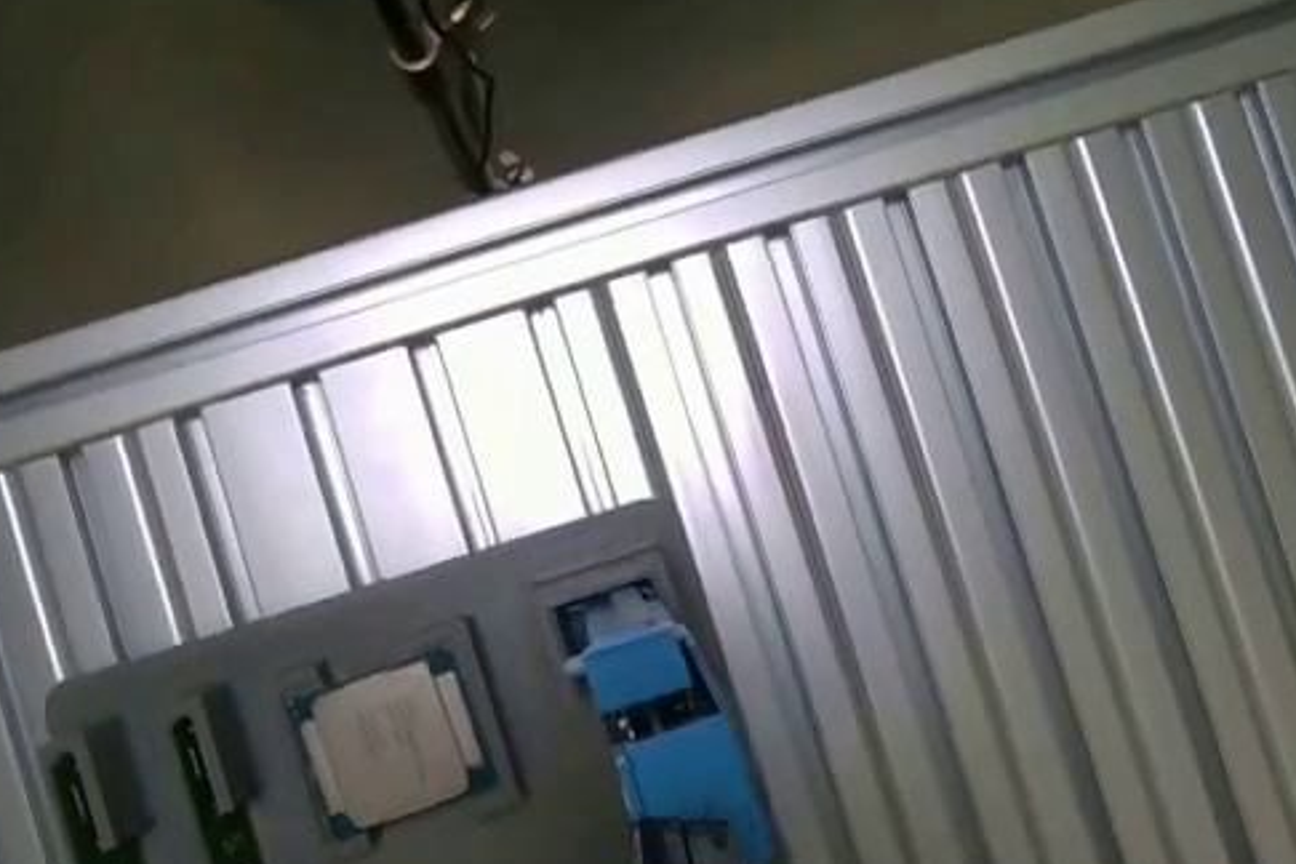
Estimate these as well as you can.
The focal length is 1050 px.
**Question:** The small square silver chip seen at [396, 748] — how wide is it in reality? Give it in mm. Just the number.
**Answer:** 49

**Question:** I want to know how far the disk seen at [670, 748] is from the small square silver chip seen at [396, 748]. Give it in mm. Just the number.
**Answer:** 159

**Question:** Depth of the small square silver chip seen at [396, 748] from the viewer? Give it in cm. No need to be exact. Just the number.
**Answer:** 31

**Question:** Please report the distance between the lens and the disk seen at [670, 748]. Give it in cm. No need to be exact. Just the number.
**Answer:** 17

